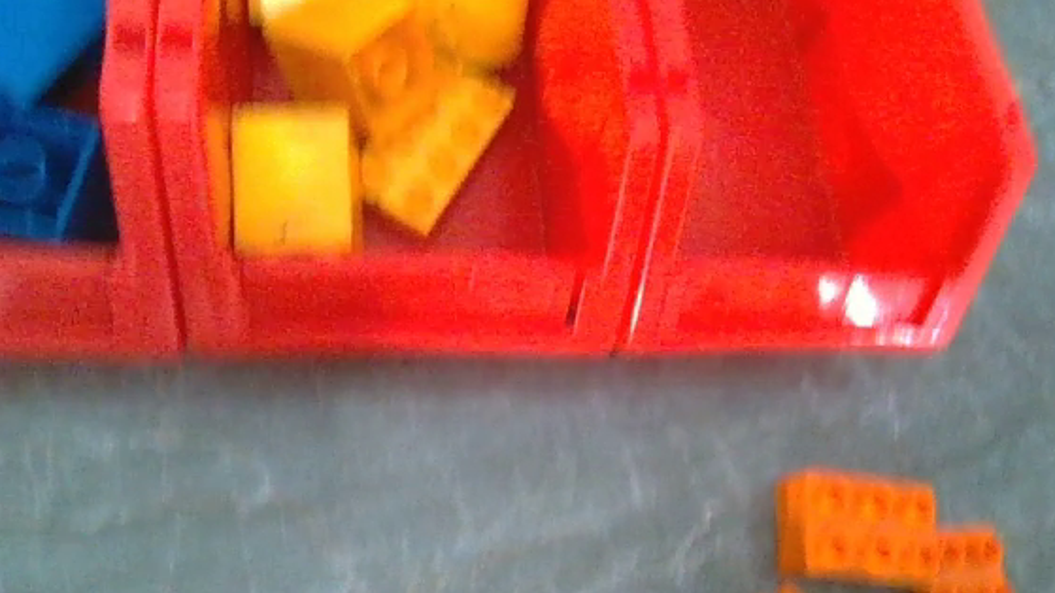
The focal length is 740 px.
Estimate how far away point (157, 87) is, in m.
0.162
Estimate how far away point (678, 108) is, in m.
0.191
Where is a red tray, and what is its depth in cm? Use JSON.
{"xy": [848, 165], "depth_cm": 28.4}
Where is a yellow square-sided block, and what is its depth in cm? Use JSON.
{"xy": [416, 174], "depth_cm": 24.3}
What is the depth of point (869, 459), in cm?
26.8
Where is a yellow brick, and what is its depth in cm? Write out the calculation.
Pixel: (353, 46)
Opposite edges: (294, 95), (421, 28)
Size in pixels = √((421 - 294)² + (95 - 28)²) = 144 px
True size ≈ 4.5 cm
Depth = focal length × true size / size in pixels = 740 × 4.5 / 144 = 23.1 cm
